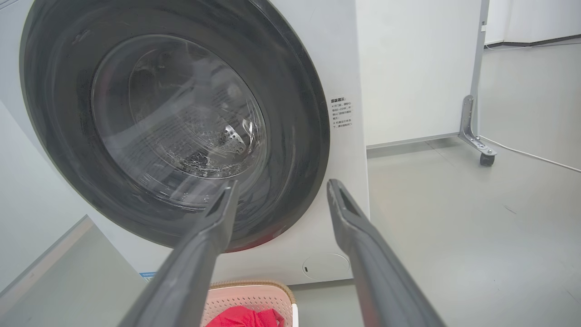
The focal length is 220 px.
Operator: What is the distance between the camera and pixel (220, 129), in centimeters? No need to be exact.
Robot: 41 cm
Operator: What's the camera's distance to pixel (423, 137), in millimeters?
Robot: 954 mm
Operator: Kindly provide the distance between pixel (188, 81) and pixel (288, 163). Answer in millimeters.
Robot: 207 mm
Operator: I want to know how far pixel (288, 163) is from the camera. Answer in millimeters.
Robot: 372 mm
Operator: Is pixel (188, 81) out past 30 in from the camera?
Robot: no
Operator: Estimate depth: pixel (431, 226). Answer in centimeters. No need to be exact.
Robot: 67 cm
